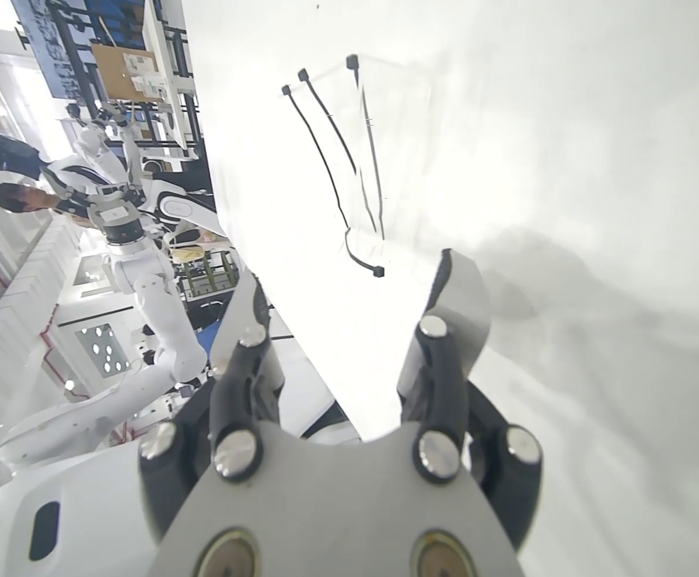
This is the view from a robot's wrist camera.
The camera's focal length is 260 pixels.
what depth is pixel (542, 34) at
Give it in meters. 0.073
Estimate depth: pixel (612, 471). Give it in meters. 0.098
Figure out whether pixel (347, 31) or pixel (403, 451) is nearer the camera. pixel (403, 451)
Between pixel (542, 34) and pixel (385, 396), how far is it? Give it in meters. 0.230
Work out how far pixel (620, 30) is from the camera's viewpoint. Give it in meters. 0.060
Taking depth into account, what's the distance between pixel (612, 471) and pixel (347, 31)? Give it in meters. 0.248
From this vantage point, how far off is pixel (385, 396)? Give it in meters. 0.225
